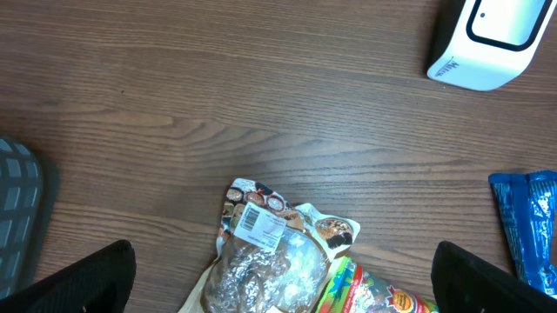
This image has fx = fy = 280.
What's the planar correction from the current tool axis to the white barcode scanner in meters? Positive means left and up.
[-0.223, +0.064]
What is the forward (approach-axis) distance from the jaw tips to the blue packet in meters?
0.201
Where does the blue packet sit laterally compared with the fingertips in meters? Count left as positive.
-0.282
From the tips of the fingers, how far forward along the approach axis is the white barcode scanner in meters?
0.256
